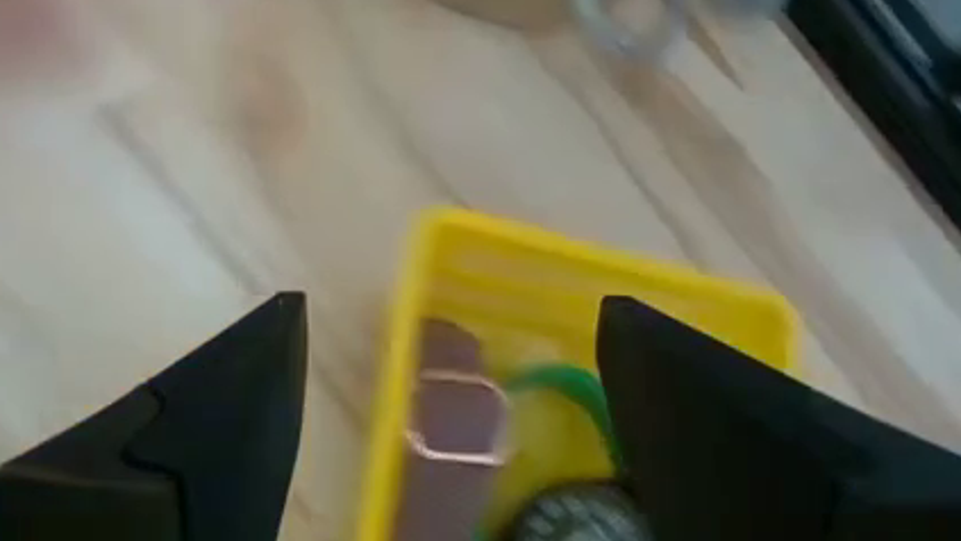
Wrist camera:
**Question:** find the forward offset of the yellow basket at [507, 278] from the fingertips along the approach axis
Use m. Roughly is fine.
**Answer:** 0.08 m

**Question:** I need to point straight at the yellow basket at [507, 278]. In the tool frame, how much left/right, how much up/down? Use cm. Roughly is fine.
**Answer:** 2 cm right / 3 cm down

